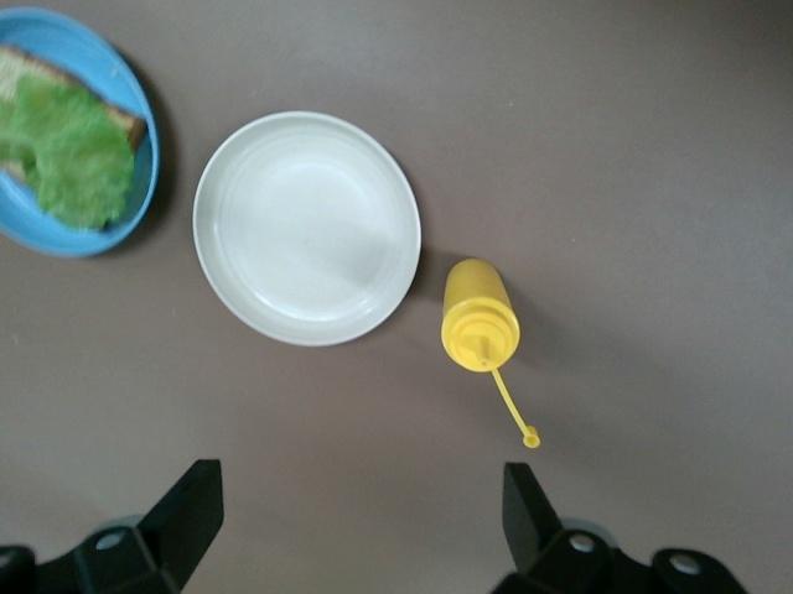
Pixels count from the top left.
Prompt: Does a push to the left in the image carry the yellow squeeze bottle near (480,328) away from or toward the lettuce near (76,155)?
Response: Toward.

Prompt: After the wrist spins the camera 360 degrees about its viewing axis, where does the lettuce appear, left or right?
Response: Left.

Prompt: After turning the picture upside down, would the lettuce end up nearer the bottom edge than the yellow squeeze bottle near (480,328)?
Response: Yes.

